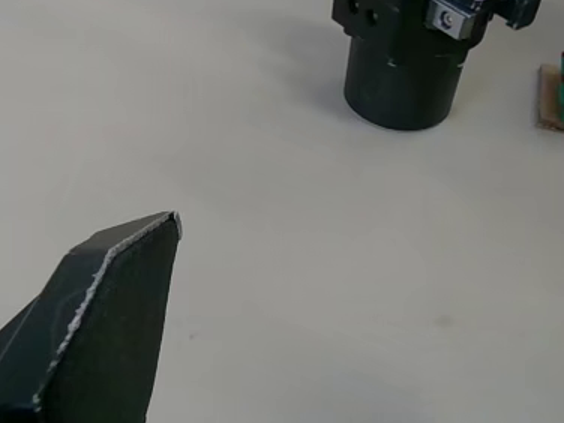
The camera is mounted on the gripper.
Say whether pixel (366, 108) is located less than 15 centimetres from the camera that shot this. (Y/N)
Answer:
N
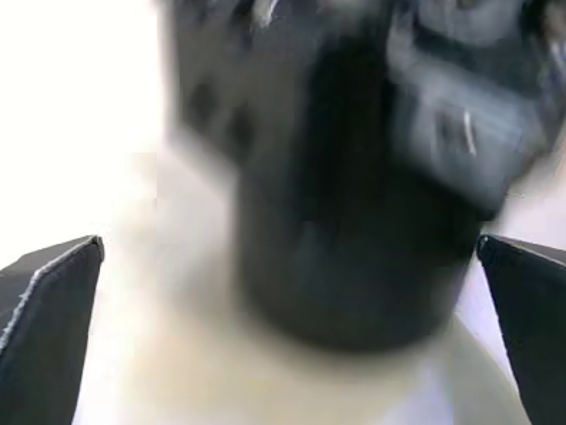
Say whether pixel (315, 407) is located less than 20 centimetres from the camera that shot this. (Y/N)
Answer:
Y
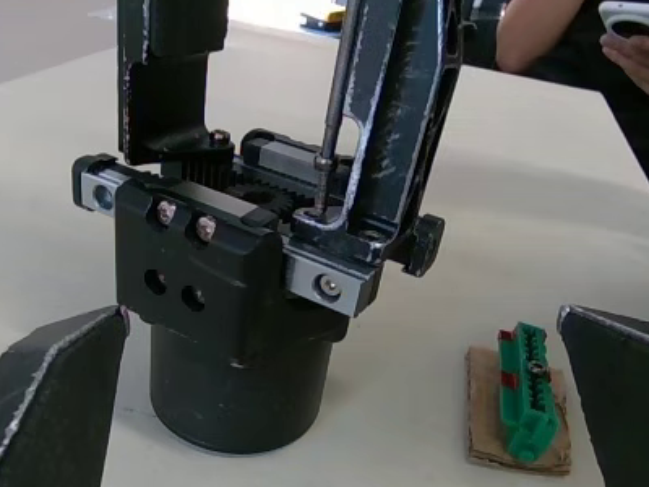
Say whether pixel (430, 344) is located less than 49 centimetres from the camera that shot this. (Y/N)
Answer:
Y
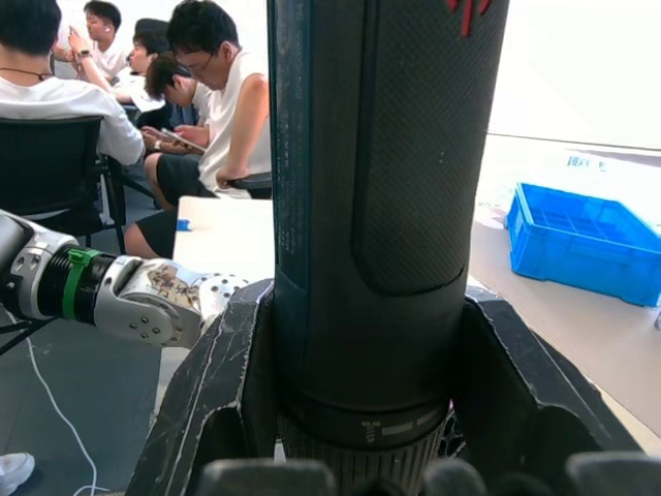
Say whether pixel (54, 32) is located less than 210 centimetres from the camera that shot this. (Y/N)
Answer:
Y
